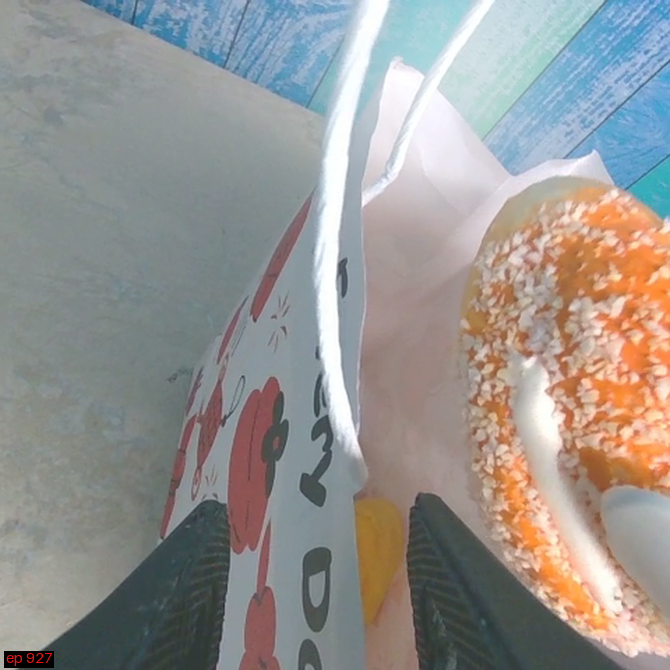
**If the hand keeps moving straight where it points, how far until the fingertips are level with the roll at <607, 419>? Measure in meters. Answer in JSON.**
{"value_m": 0.007}

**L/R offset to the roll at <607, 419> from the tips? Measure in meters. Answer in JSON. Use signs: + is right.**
{"right_m": 0.050}

